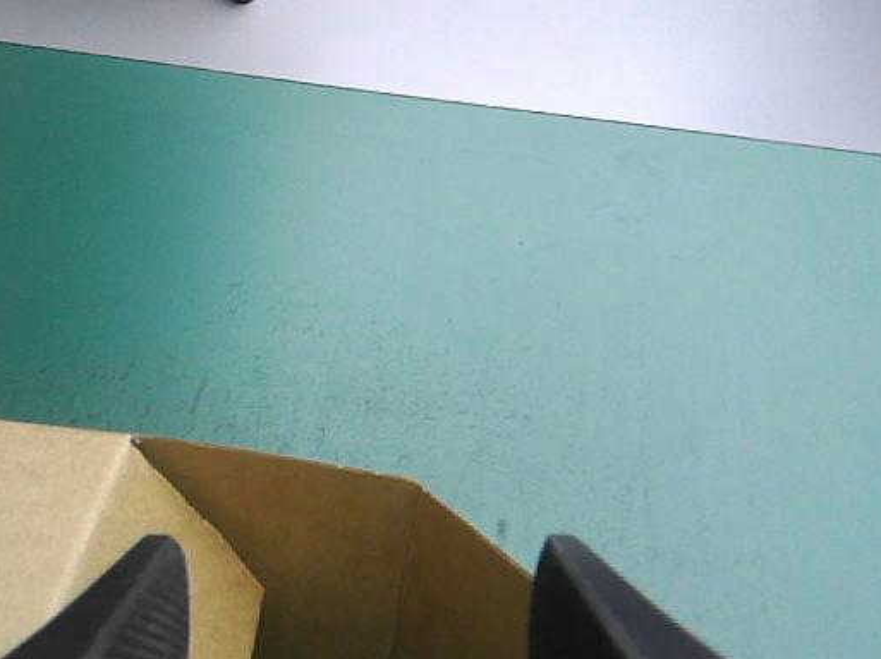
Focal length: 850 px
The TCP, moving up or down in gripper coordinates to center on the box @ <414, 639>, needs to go 0.170 meters down.
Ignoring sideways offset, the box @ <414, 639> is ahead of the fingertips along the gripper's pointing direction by 0.207 meters.
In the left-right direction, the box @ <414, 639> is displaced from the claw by 0.028 meters to the right.
